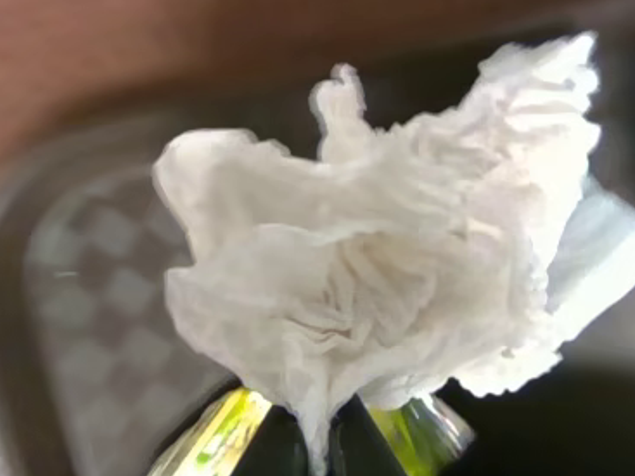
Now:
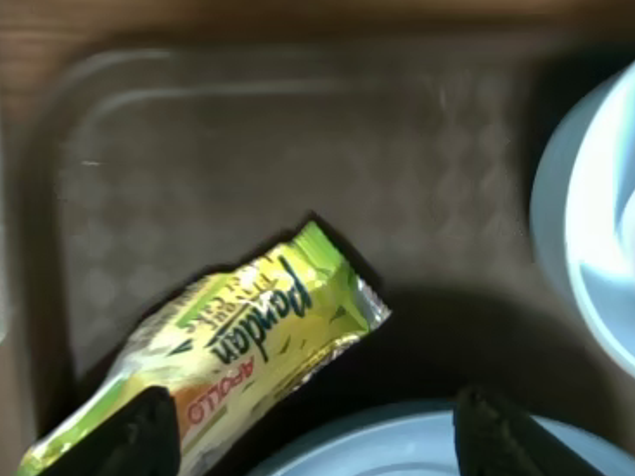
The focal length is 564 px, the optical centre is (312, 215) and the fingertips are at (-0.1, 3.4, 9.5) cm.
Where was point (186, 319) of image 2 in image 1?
[206, 450]
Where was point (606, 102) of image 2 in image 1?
out of view
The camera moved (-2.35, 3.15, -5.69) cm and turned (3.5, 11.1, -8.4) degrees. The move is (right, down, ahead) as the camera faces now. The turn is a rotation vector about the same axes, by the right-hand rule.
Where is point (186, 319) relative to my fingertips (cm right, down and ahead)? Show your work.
Match in image 1: (206, 450)
Lens distortion: small
With the camera's turn undone = (206, 450) rotated by (-3.5, -11.1, 8.4) degrees = (42, 480)
Disparity in y = 480 − 319 = 161 px
Pixels from centre = 480 − 215 = 265 px
Depth = (focal length × move down − pixels from centre × move ahead) ÷ disparity = (564 × 3.15 − 265 × (-5.69)) ÷ 161 = (1776.6 − (-1507.85)) ÷ 161 = 3284.45 ÷ 161 = 20.4 cm
Right of the camera = (x − centre x) × depth ÷ focal length = (186 − 312) × 20.4 ÷ 564 = -4.6 cm
Down from the camera = (y − centre y) × depth ÷ focal length = (319 − 215) × 20.4 ÷ 564 = 3.8 cm
From the fingertips = (right, down, depth) − fingertips = (-4.6, 3.8, 20.4) − (-0.1, 3.4, 9.5) = (-4.5, 0.4, 10.9) cm
If I closed now, would that point be between the fingertips? no
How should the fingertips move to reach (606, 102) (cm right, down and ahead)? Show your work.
Match in image 1: out of view, so can't triangulate
Depth by eye ≈ 17.5 cm
Right of the camera = (x − centre x) × depth ÷ focal length = (606 − 312) × 17.5 ÷ 564 = 9.1 cm
Down from the camera = (y − centre y) × depth ÷ focal length = (102 − 215) × 17.5 ÷ 564 = -3.5 cm
From the fingertips = (right, down, depth) − fingertips = (9.1, -3.5, 17.5) − (-0.1, 3.4, 9.5) = (9.2, -6.9, 8.0) cm
If I closed now, would that point be between the fingertips? no
